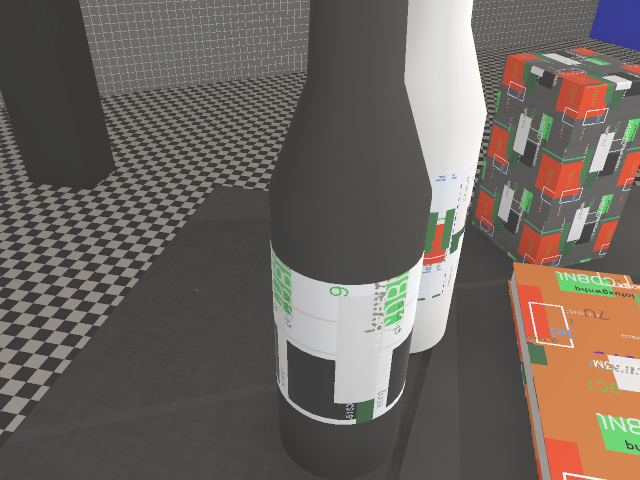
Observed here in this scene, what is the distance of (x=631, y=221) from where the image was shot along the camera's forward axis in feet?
1.444

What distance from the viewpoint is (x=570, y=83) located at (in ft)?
1.023

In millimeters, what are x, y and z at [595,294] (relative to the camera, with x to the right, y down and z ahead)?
(172, 34, 333)

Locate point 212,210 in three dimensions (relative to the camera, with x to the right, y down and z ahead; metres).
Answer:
(-0.091, -0.025, 0.452)

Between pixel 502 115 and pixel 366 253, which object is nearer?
pixel 366 253

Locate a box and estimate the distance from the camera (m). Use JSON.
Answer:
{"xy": [560, 156], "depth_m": 0.329}

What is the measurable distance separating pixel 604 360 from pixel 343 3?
0.239 metres

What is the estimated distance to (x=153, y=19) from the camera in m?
2.736

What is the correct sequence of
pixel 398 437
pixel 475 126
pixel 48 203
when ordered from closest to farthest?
1. pixel 475 126
2. pixel 398 437
3. pixel 48 203

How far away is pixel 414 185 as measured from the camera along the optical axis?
0.177 metres

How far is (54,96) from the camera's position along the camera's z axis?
5.796ft

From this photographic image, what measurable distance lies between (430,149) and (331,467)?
151mm

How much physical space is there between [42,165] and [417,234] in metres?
2.052

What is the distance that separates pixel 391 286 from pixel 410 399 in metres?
0.122

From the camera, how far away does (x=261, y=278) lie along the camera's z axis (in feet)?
1.228

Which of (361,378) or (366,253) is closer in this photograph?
(366,253)

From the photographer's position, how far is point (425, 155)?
0.796ft

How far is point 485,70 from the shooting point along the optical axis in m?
3.310
